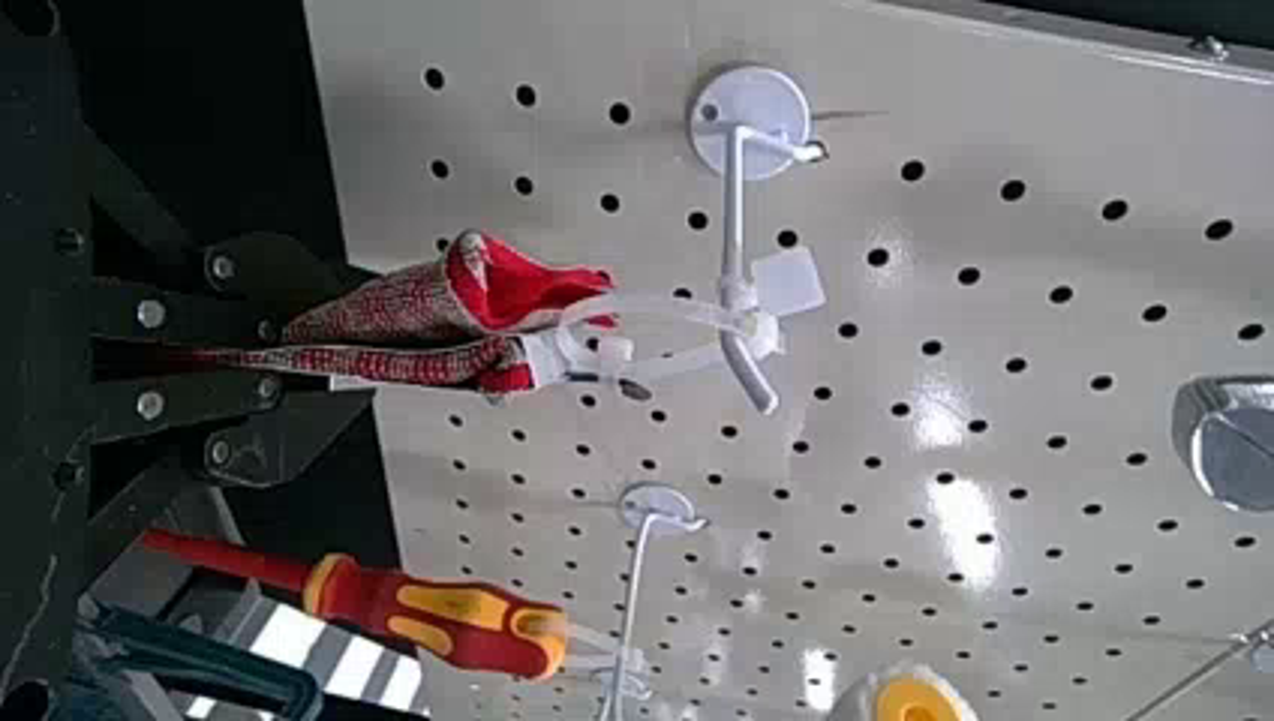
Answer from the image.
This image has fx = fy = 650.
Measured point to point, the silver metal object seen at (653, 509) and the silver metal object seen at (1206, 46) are 24.0 cm apart.
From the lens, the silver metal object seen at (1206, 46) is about 16.8 cm away.
